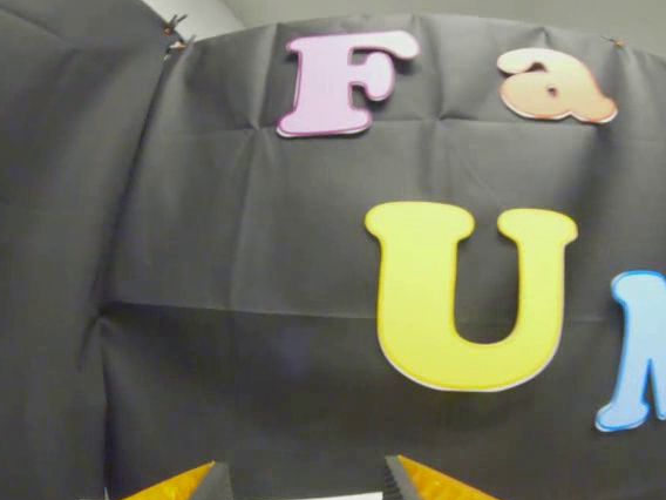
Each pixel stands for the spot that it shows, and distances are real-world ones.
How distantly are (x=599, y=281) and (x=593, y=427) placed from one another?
28.6 centimetres

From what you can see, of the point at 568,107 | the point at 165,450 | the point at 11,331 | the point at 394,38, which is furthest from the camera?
the point at 394,38

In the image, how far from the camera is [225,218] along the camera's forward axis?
27.25 inches

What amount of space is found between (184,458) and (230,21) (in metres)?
2.92

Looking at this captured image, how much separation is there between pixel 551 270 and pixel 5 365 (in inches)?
36.12

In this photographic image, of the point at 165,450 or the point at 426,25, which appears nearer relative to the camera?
the point at 165,450

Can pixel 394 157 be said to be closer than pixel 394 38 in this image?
Yes

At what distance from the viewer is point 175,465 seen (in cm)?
54.2

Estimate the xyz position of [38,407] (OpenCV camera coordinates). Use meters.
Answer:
(-0.517, 0.294, 0.447)

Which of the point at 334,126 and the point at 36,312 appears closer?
the point at 36,312

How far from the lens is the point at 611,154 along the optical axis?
55.9 cm

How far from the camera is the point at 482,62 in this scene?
2.315ft

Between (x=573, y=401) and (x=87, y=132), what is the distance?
109.2cm

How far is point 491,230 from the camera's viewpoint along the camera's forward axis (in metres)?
0.58

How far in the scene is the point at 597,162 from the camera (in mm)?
566

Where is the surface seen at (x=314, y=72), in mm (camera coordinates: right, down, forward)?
(-35, -469, 777)

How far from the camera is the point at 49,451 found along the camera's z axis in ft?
1.43

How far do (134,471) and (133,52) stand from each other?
1130mm

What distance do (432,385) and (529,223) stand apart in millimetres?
339

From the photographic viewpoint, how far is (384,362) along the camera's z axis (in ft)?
1.82

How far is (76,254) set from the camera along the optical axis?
23.72 inches

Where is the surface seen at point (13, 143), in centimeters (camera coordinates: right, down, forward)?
(-55.6, -24.4, 46.1)

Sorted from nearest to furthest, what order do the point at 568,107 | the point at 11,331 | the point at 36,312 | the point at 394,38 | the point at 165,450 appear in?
the point at 11,331 → the point at 36,312 → the point at 165,450 → the point at 568,107 → the point at 394,38
